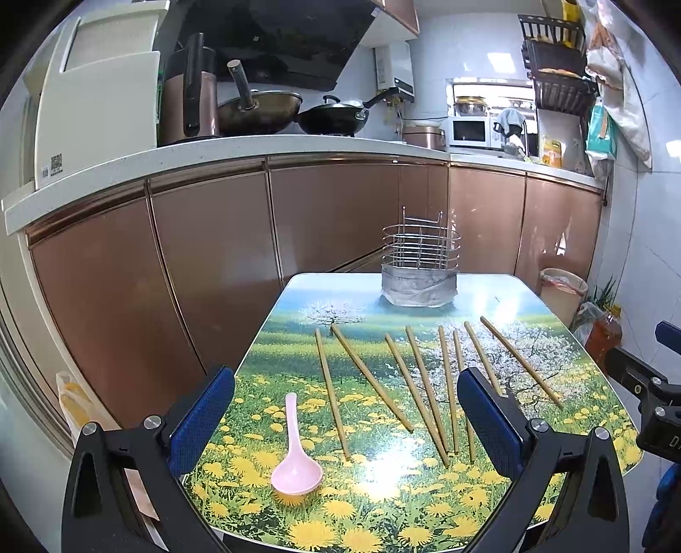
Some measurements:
What's the depth of the surface at 485,215 in this frame?
A) 84.3 cm
B) 124.5 cm
B
What is the depth value of the surface at 204,494?
A) 17.7 cm
B) 10.1 cm
A
Give me the range from the camera to the surface at 229,481.
A) 32.5 cm
B) 19.7 cm
B
Would you say the surface at 387,358 sits under 71 cm away from the camera?
A) Yes
B) No
A
Need depth of the surface at 303,79 from the camera.
A) 807.6 cm
B) 195.8 cm
C) 96.4 cm
D) 397.7 cm
C
Could you check if the surface at 384,133 is closer to the camera than 300 cm?
A) Yes
B) No
A
I want to know how far the surface at 399,198 is from the camera.
A) 93.5 cm
B) 22.7 cm
C) 46.1 cm
A
